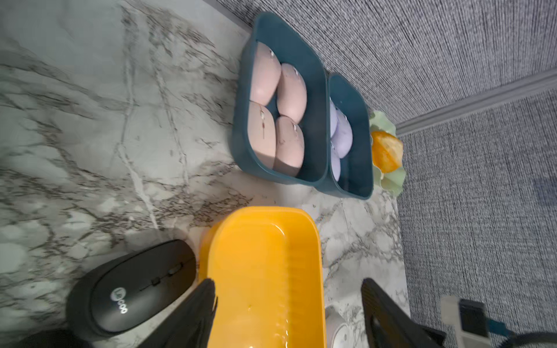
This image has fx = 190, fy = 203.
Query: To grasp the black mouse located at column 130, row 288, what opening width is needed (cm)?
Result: 5.8 centimeters
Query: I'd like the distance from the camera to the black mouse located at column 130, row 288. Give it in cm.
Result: 16.8 centimeters
